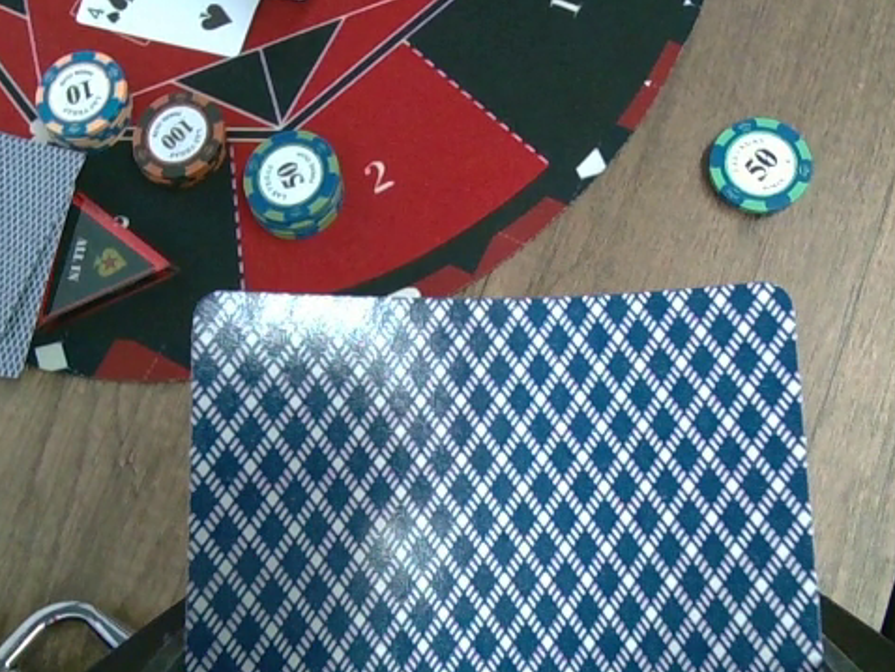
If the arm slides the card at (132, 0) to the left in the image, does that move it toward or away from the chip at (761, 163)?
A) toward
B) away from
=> B)
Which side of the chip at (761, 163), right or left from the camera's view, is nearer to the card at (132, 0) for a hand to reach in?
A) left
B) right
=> A)
